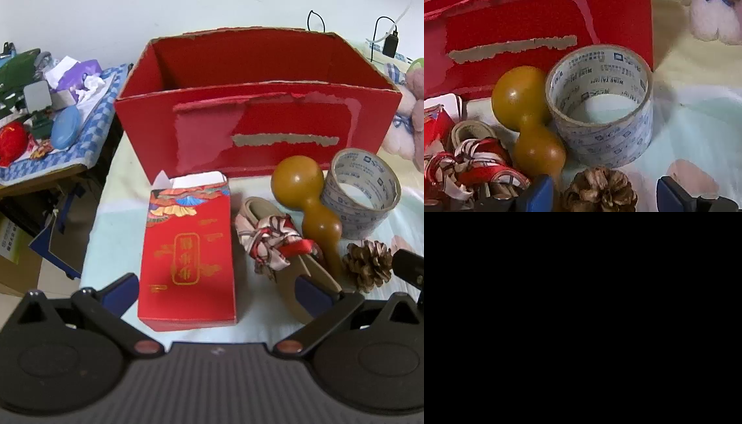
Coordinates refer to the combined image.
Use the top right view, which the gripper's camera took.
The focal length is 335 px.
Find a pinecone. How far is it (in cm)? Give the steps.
Position in the image: (599, 203)
Edge pixels: (560, 196), (636, 210)
Apparent span = √((636 − 560)² + (210 − 196)²) = 77 px
Real span ≈ 5.2 cm
Depth = focal length × real span / apparent span = 335 × 5.2 / 77 = 22.6 cm
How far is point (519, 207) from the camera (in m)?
0.09
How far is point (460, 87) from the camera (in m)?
0.30
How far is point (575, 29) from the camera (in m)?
0.27
